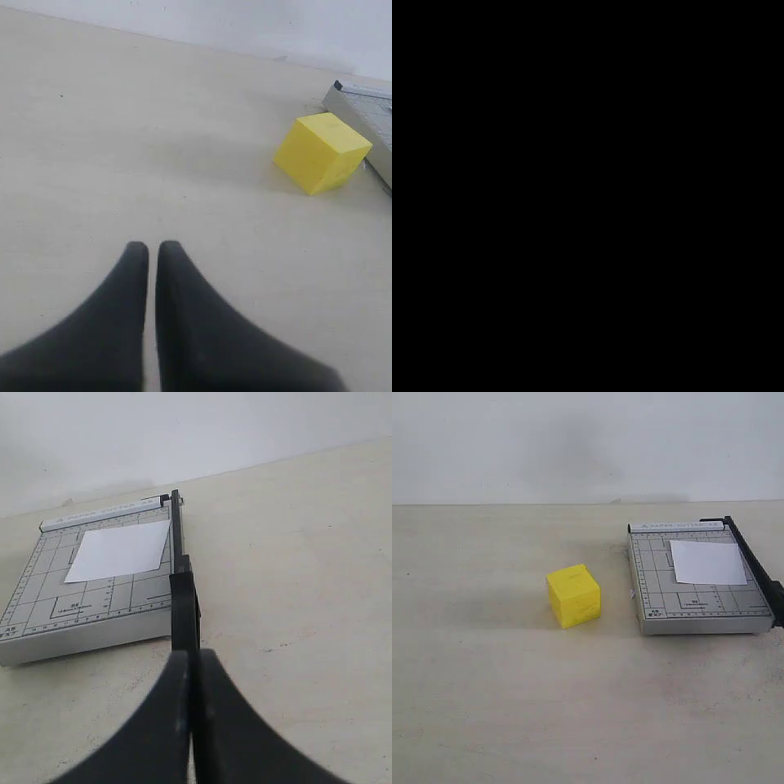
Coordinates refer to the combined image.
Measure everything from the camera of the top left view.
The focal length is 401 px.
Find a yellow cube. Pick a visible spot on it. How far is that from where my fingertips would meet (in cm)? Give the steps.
Where the fingertips would meet: pixel (163, 285), depth: about 12.0 cm
Yellow cube: pixel (322, 152), depth: about 40.2 cm
Forward = object depth - fingertip depth = 40.2 - 12.0 = 28.2 cm
Right of the fingertips: about 16.2 cm
Down from the fingertips: about -5.7 cm
Straight-line distance = sqrt(forward^2 + right^2 + down^2) = sqrt(28.2^2 + 16.2^2 + (-5.7)^2) = 33.0 cm
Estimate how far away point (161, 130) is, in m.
0.445
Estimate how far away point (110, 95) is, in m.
0.477
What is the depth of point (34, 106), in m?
0.422
